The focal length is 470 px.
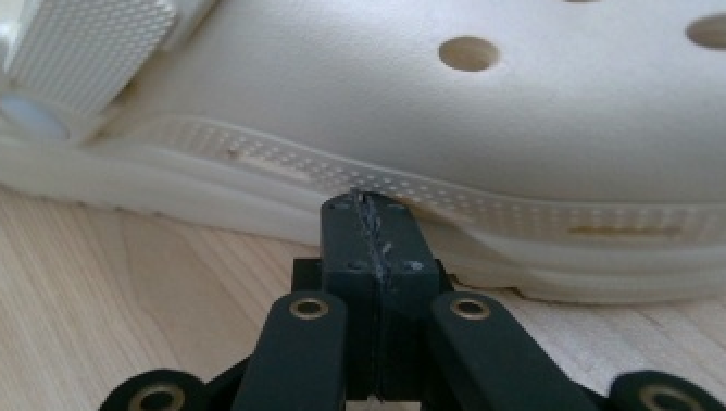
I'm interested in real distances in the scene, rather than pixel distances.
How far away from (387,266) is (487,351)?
2.0 centimetres

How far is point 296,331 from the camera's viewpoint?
0.07m

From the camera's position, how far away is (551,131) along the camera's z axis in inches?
3.36

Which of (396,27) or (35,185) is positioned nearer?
(396,27)

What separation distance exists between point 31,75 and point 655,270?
0.13 metres

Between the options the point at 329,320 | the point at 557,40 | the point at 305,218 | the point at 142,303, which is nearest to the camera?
the point at 329,320

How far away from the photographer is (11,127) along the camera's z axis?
0.12 meters

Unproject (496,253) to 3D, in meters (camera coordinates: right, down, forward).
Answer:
(0.027, 0.010, 0.098)

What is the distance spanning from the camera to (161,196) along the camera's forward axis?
0.436 ft

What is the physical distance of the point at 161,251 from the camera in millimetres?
142

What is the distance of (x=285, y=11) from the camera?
86mm

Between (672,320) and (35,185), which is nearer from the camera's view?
(672,320)

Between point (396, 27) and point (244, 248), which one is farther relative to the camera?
point (244, 248)

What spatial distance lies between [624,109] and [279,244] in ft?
0.30

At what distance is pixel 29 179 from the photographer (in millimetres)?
152

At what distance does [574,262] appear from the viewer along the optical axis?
3.75 inches

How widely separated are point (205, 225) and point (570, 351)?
0.11 meters

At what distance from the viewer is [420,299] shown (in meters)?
0.08

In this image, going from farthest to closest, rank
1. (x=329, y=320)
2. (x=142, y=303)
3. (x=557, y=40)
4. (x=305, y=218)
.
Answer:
(x=142, y=303)
(x=305, y=218)
(x=557, y=40)
(x=329, y=320)

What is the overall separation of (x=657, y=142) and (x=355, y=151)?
0.05m

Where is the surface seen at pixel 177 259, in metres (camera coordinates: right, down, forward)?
(-0.057, 0.017, 0.140)

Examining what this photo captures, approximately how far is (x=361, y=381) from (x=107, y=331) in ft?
0.30

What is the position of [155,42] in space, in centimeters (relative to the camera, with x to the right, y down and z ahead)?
(-4.0, -3.1, 8.7)
